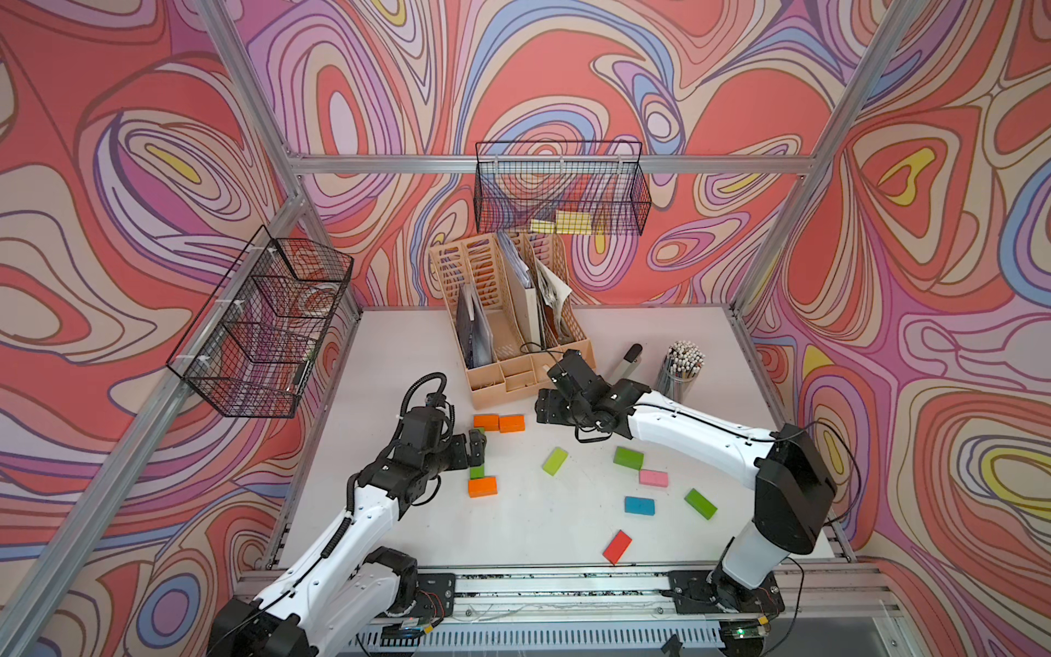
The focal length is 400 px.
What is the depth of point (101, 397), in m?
0.533
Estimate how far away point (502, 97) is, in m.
0.834
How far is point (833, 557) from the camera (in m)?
0.805
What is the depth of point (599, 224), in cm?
105.8
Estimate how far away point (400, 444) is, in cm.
63.5
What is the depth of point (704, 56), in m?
0.785
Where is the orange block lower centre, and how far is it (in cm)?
(484, 487), 89.0 cm
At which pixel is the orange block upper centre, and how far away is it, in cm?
(512, 424), 96.8 cm
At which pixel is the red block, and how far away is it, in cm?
(619, 543), 80.3 cm
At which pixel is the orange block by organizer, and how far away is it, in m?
(490, 422), 0.963 m
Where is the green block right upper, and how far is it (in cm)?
(624, 456), 90.5 cm
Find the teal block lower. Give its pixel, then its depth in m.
(645, 507), 0.851 m
